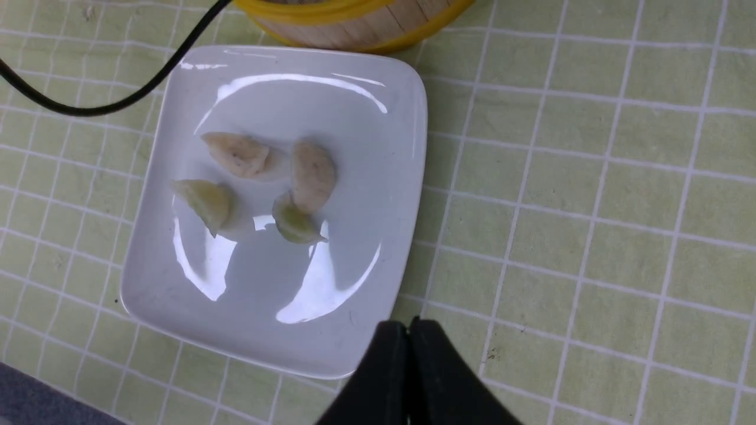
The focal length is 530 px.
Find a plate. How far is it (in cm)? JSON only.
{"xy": [279, 303], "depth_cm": 40.5}
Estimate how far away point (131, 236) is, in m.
0.441
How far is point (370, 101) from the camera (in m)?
0.398
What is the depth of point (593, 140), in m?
0.349
